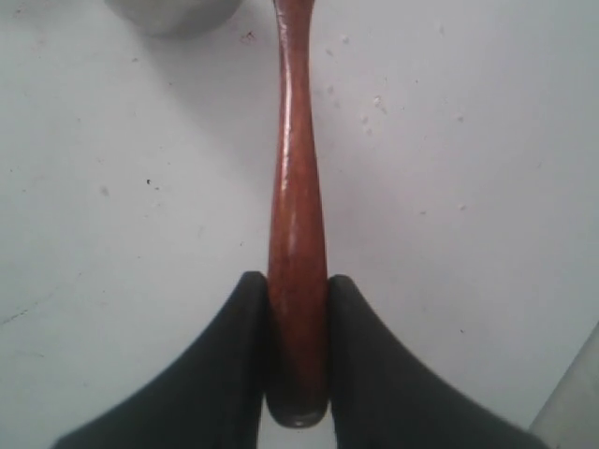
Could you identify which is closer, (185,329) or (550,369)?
(185,329)

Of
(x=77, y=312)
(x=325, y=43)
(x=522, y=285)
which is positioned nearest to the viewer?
(x=77, y=312)

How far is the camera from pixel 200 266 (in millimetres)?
271

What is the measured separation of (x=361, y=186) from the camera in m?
0.317

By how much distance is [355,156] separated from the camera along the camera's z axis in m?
0.313

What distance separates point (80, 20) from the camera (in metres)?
0.240

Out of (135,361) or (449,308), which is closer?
(135,361)

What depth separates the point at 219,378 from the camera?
76 mm

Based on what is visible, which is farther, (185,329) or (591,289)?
(591,289)

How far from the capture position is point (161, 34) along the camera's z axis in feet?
0.840

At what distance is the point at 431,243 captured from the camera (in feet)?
1.131

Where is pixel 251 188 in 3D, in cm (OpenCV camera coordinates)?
(-2.9, -1.0, 28.2)

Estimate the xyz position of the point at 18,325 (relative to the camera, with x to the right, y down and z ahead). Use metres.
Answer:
(-0.139, 0.060, 0.232)

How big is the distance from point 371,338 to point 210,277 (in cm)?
19.6

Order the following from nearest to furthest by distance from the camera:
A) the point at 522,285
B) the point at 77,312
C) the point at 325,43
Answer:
the point at 77,312, the point at 325,43, the point at 522,285

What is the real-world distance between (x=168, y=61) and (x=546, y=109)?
311 millimetres

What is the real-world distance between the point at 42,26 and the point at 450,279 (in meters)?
0.309

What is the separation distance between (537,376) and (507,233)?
0.435 feet

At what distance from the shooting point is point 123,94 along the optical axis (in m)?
0.249

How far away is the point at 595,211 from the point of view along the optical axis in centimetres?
42.6

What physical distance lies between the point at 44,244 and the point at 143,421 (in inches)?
7.93

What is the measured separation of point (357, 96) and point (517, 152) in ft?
0.514

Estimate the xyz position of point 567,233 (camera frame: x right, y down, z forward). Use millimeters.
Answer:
(237, 26, 410)
